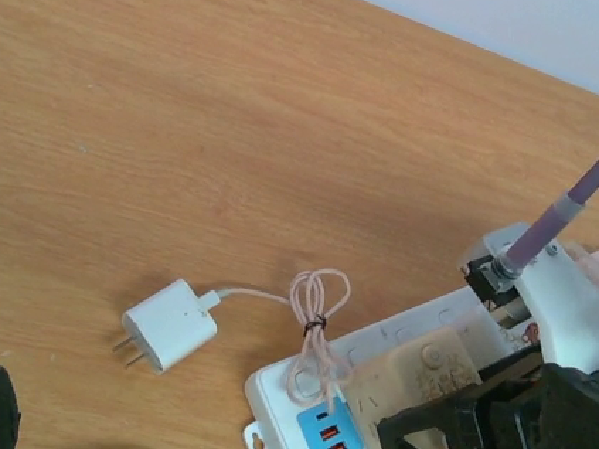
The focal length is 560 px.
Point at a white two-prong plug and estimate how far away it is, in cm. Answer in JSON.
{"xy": [170, 325], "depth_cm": 33.4}
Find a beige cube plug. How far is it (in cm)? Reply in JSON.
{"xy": [429, 367], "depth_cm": 30.4}
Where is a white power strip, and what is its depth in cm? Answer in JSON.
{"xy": [275, 438], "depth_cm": 32.4}
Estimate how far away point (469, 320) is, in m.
0.348
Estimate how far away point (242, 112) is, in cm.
47.7
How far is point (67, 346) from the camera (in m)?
0.334
